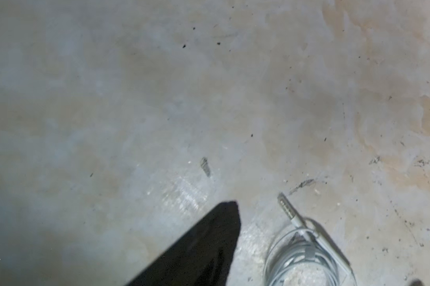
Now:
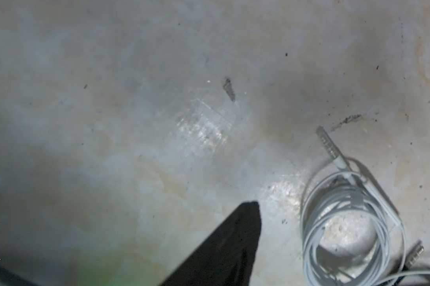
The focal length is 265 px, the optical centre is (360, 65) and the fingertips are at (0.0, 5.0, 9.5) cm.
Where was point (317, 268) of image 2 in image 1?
out of view
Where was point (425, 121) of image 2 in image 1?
[367, 180]
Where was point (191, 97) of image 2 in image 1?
[175, 176]
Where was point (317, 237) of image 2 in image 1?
out of view
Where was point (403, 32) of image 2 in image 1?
[345, 110]
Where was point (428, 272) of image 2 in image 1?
out of view
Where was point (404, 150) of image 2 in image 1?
[351, 206]
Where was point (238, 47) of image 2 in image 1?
[213, 133]
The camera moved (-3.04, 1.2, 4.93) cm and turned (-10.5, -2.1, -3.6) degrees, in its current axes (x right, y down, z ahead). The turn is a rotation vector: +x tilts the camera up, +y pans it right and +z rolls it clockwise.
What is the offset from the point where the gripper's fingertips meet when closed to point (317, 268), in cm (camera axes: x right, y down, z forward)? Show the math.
In image 1: out of view, so can't triangulate
Depth ≈ 14.4 cm
Right of the camera ≈ -2.3 cm
Down from the camera ≈ 10.4 cm
Offset = (right, down, depth) - fingertips = (-2.3, 10.4, 14.4) - (0.0, 5.0, 9.5) = (-2.3, 5.4, 4.9) cm
If I closed now, would that point be between the fingertips? no
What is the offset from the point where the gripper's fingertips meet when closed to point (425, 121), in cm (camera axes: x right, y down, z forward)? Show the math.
In image 1: (367, 180)
Lens distortion: small
Corrected for the turn = (367, 180) rotated by (10.5, 2.1, 3.6) degrees = (371, 127)
Disparity in x = 371 - 425 = -54 px
Pixels from centre = 371 - 360 = 11 px
Depth = (focal length · move right - pixels from centre · move ahead) / disparity = (265 · (-3.04) - 11 · 4.93) / (-54) = (-805.6 - 54.23) / (-54) = -859.83 / (-54) = 15.9 cm
Right of the camera ≈ 3.9 cm
Down from the camera ≈ 3.2 cm
Offset = (right, down, depth) - fingertips = (3.9, 3.2, 15.9) - (0.0, 5.0, 9.5) = (3.9, -1.8, 6.4) cm
If I closed now, would that point be between the fingertips? no
